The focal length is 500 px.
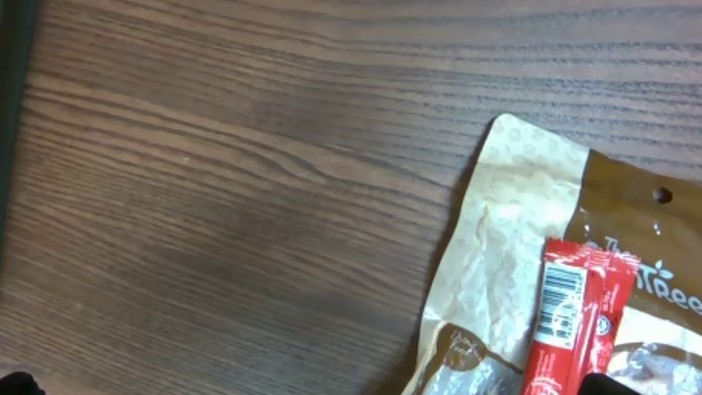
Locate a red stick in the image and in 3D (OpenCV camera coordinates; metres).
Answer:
(562,363), at (0.086, 0.068, 0.209)

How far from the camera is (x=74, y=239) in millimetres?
263

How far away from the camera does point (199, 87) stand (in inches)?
10.02

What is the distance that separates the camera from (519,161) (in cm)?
23.9

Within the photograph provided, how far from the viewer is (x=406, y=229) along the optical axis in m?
0.249

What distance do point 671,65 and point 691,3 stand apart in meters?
0.027

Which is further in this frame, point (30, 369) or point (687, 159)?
point (30, 369)

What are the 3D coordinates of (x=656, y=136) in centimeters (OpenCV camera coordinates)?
(13.5, -2.7, 23.9)

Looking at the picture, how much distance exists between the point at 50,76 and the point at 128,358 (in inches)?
6.35

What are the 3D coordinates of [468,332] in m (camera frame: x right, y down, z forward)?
(0.053, 0.062, 0.233)

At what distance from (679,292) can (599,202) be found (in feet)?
0.156

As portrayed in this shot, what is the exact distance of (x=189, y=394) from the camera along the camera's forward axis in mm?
261

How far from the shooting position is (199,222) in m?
0.257

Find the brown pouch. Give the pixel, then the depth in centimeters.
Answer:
(668, 255), 22.5 centimeters

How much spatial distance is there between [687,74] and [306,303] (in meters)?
0.202

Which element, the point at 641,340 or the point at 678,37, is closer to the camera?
the point at 641,340

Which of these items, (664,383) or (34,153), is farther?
(34,153)

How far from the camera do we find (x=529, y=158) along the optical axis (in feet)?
0.786

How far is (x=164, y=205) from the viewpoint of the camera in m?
0.258
